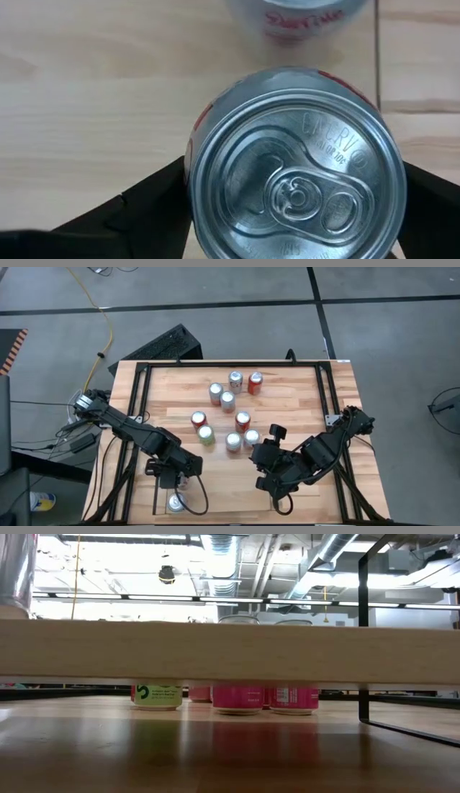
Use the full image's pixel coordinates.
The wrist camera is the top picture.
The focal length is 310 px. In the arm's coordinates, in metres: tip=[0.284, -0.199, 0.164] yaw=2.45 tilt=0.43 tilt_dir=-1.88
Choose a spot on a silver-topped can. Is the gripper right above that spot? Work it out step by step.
Silver-topped can: at (293, 188)
Going straight down, the gripper lands at: (289, 171)
Gap right in the image ≈ 0.003 m
Gap up in the image ≈ -0.001 m
Image right, in the arm's axes = (cos(yaw), sin(yaw)) = (cos(2.45), sin(2.45)) = (-0.770, 0.638)
Image up, in the arm's axes = (-sin(yaw), cos(yaw)) = (-0.638, -0.770)
Move = gap right × image right + gap up × image up = 0.003 × (-0.770, 0.638) + (-0.001) × (-0.638, -0.770) = (-0.002, 0.003) m
Goal = tip + move = (0.284, -0.199) + (-0.002, 0.003) = (0.282, -0.196) m
Distance to move = √((-0.002)² + 0.003²) = 0.004 m
Lined up (within 0.02 m)? 0.004 < 0.02, so yes
